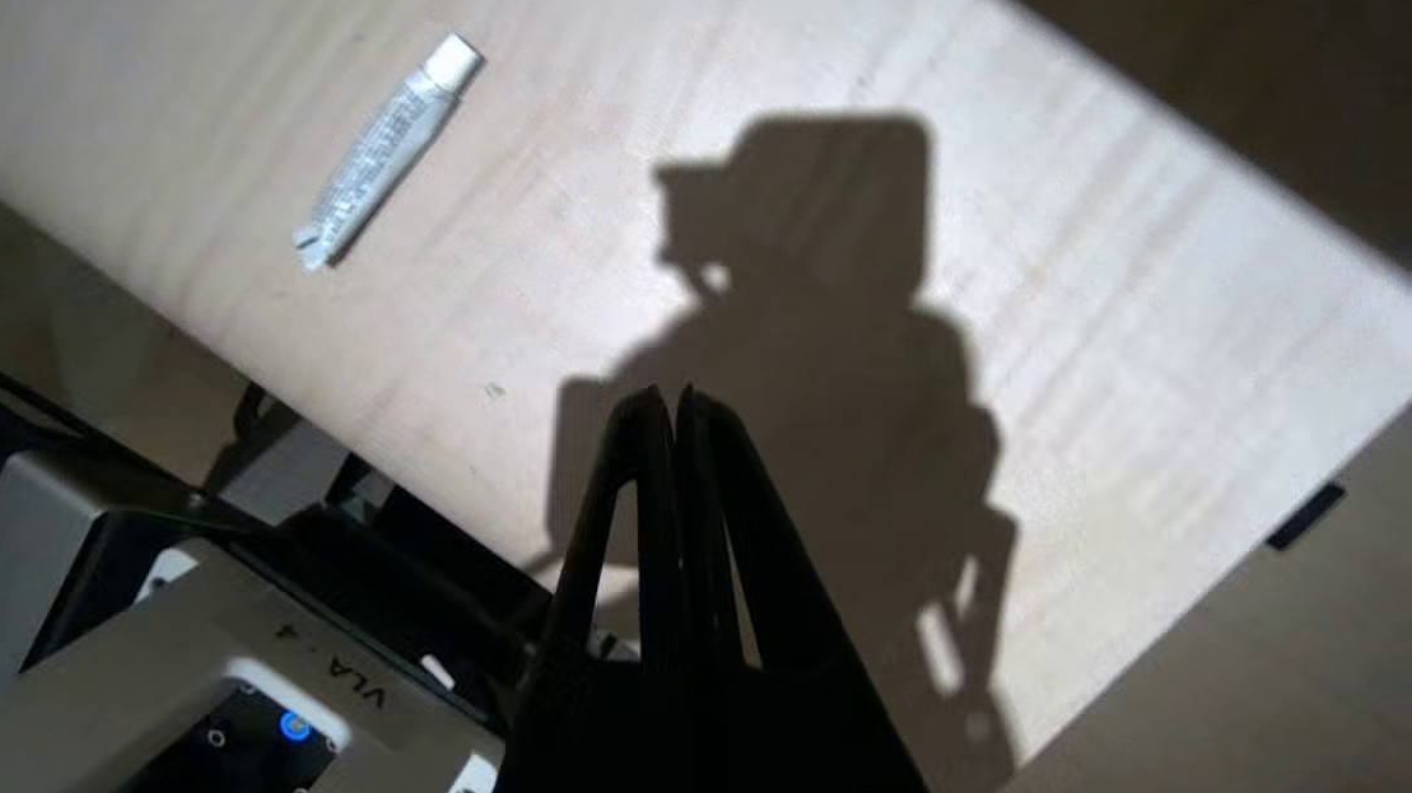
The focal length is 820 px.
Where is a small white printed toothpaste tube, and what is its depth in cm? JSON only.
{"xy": [401, 131], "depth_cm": 21.8}
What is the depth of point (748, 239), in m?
0.22
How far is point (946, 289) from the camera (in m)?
0.21
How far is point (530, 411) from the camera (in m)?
0.24
